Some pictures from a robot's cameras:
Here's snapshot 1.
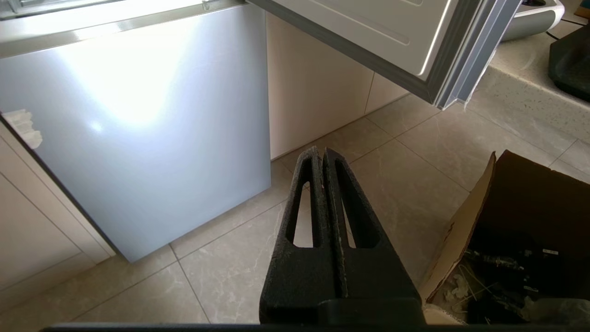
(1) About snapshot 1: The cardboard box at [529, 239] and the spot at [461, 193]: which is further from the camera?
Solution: the spot at [461, 193]
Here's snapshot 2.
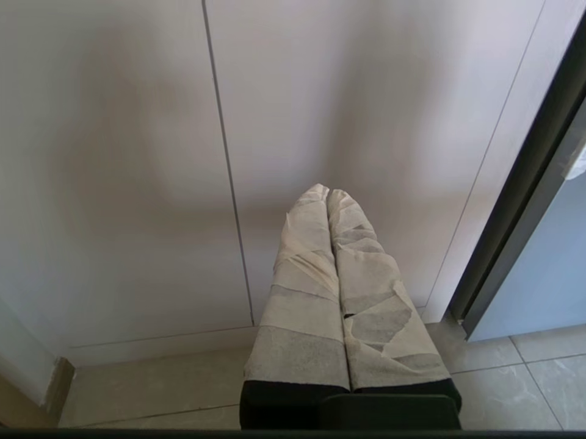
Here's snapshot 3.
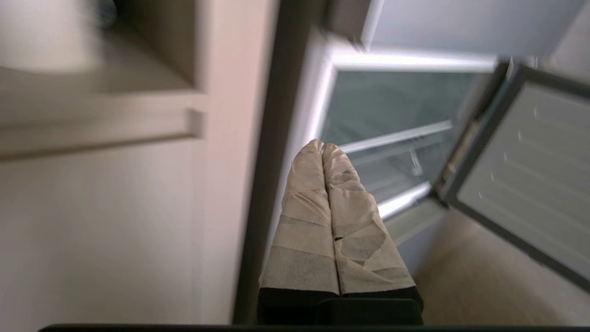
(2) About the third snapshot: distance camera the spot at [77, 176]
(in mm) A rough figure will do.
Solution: around 298 mm
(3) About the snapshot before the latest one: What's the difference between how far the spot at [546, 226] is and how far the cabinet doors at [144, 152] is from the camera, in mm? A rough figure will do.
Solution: around 155 mm
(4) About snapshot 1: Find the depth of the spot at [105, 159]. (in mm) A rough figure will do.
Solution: around 760 mm
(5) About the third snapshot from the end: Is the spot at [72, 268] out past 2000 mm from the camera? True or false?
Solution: false
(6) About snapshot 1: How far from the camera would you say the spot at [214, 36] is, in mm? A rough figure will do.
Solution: around 747 mm
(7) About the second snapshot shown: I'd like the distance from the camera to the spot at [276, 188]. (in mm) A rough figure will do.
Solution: around 706 mm
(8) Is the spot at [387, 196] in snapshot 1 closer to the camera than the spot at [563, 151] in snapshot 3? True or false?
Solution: false
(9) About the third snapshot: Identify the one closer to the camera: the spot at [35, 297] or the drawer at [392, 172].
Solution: the spot at [35, 297]
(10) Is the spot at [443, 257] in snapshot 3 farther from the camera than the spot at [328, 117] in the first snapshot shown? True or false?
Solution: true
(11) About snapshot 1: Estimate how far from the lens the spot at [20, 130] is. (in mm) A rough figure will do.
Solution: around 612 mm
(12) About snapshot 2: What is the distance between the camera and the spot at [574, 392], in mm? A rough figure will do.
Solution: around 1009 mm
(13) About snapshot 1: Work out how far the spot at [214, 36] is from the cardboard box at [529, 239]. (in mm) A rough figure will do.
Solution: around 1378 mm
